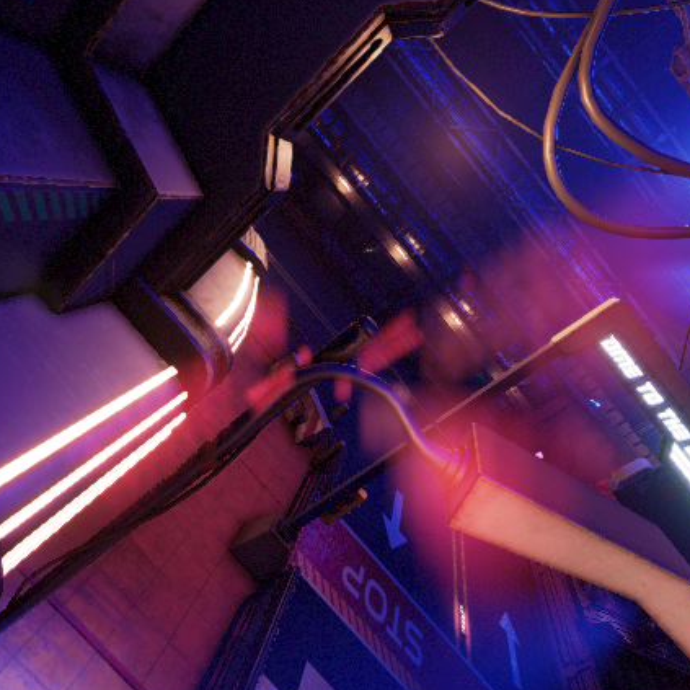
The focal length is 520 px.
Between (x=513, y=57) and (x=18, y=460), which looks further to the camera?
(x=513, y=57)

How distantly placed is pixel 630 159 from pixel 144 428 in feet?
109

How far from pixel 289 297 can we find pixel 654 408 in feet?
48.2

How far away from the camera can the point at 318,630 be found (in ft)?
31.6

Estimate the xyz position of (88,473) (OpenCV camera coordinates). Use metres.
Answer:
(-1.00, 0.51, 1.97)

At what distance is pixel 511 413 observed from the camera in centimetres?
3218

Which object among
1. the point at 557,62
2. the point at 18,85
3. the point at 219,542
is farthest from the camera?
the point at 557,62

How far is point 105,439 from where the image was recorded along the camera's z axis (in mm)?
2083

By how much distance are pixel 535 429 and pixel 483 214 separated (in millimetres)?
13079

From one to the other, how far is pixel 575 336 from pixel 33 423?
6.90 meters

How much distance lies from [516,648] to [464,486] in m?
17.8

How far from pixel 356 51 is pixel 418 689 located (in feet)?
40.3

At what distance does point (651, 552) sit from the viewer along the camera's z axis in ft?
5.33

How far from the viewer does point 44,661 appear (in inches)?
218

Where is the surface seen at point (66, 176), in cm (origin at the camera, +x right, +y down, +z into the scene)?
(-96, -57, 177)

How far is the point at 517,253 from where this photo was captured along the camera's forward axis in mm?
30818

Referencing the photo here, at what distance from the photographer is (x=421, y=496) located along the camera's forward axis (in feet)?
59.0

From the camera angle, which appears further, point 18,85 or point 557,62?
point 557,62

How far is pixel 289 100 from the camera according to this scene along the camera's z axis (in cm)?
230

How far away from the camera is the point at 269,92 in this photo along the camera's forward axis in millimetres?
2307

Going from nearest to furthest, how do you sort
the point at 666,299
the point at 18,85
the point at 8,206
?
the point at 8,206 < the point at 18,85 < the point at 666,299

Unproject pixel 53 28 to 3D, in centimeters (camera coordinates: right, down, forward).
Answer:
(-108, -116, 193)

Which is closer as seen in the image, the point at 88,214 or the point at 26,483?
the point at 26,483
